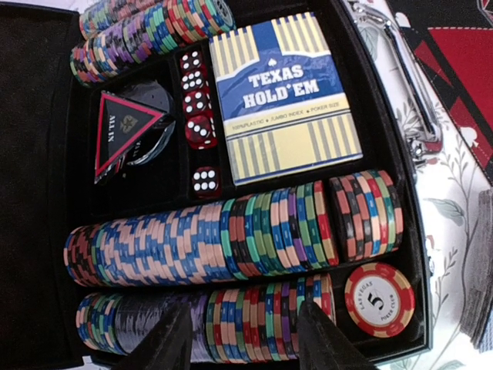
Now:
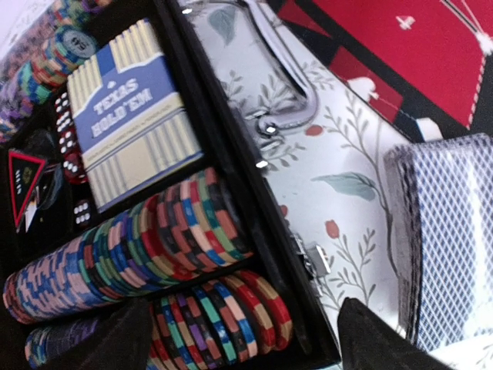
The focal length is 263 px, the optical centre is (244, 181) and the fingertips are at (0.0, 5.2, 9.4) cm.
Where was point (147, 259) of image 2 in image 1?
[317, 240]
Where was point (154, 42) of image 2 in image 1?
[323, 38]
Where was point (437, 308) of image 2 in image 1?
out of view
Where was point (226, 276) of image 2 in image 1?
[359, 267]
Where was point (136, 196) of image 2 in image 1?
[287, 179]
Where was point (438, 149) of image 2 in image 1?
out of view
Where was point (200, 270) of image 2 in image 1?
[355, 257]
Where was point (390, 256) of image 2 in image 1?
[463, 273]
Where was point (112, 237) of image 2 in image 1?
[277, 213]
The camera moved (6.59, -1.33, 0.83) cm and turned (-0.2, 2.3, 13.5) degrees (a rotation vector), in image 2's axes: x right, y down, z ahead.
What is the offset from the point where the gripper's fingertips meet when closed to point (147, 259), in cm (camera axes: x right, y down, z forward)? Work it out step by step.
In image 1: (317, 240)
Lens distortion: large, but it has little effect on this depth
With the camera's turn undone = (317, 240) rotated by (0.2, -2.3, -13.5) degrees = (317, 221)
Parallax in x = 317 - 147 = 170 px
Pixels from centre = 317 - 244 = 73 px
Depth = (focal length * move right - pixels from centre * move ahead) / parallax = (263 * 6.59 - 73 * 0.83) / 170 = (1733.17 - 60.59) / 170 = 1672.58 / 170 = 9.8 cm
Right of the camera ≈ -3.9 cm
Down from the camera ≈ 3.1 cm
From the fingertips = (right, down, depth) - fingertips = (-3.9, 3.1, 9.8) - (0.0, 5.2, 9.4) = (-3.9, -2.1, 0.4) cm
Is that point where the fingertips would close? maybe
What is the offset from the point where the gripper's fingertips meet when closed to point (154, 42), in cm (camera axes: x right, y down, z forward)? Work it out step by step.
In image 1: (323, 38)
Lens distortion: too large to triangulate
Depth ≈ 11.8 cm
Right of the camera ≈ -4.7 cm
Down from the camera ≈ -7.3 cm
From the fingertips = (right, down, depth) - fingertips = (-4.7, -7.3, 11.8) - (0.0, 5.2, 9.4) = (-4.7, -12.5, 2.4) cm
Is that point where the fingertips would close? no
